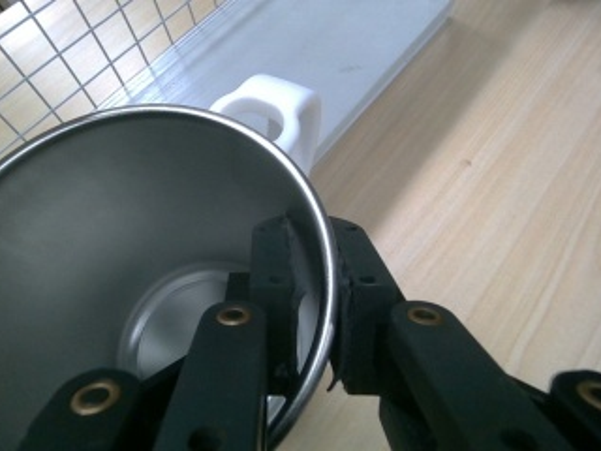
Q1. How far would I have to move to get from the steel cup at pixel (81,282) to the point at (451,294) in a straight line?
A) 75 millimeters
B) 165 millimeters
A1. B

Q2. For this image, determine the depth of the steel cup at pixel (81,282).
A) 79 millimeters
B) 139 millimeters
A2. B

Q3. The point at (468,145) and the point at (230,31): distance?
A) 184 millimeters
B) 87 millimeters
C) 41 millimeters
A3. A

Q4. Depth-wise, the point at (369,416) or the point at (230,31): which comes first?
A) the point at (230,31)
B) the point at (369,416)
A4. B

